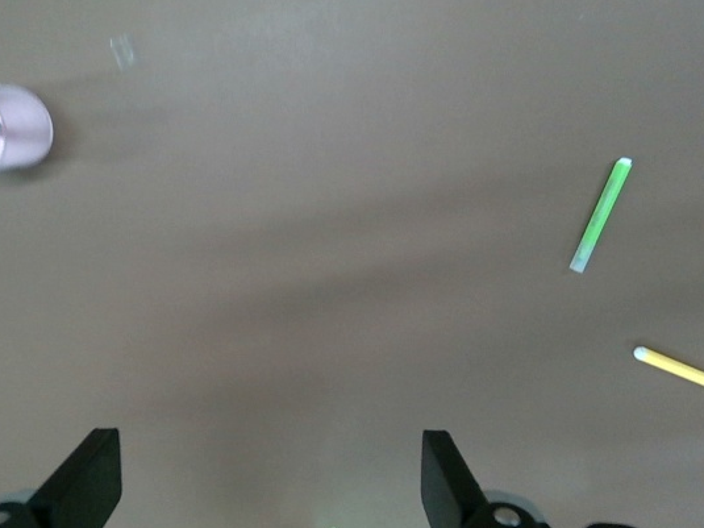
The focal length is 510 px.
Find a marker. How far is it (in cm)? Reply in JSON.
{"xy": [619, 177], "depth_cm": 54.1}
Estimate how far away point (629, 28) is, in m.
0.503
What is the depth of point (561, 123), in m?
0.530
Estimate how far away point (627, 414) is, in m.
0.630
